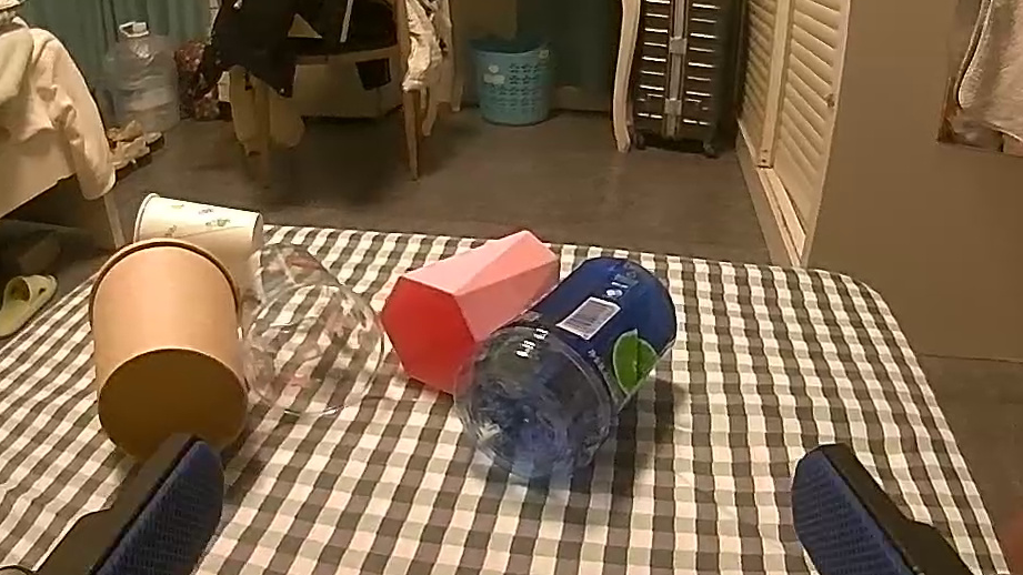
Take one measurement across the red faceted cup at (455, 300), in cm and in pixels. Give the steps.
True span ≈ 10.5 cm
Endpoints: (398, 362), (522, 230)
Apparent span = sqrt((522 - 398)^2 + (362 - 230)^2) = 181 px
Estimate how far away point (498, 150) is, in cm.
231.2
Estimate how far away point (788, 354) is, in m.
0.38
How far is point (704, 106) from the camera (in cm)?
223.1
